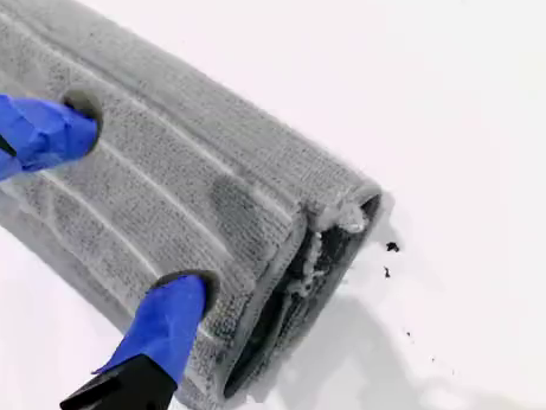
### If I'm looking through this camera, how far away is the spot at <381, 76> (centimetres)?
15.5 centimetres.

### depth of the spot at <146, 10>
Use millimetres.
193 millimetres.

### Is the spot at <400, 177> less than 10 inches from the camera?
Yep.

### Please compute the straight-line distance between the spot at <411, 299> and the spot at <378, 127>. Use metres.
0.050 metres.

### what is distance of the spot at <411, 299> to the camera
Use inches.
6.1 inches.

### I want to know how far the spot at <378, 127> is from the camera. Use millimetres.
156 millimetres.

